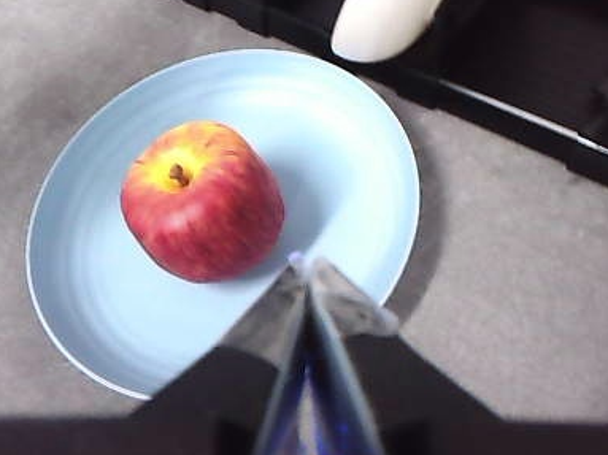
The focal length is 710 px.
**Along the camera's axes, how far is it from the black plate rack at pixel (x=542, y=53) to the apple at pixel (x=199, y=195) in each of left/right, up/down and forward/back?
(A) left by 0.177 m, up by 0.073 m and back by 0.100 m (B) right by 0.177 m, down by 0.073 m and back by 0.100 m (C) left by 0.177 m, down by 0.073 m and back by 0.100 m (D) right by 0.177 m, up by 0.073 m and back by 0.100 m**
C

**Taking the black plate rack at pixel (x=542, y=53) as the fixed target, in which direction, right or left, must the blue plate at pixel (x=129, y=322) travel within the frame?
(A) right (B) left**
A

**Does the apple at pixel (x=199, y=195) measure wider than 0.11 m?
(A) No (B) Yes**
A

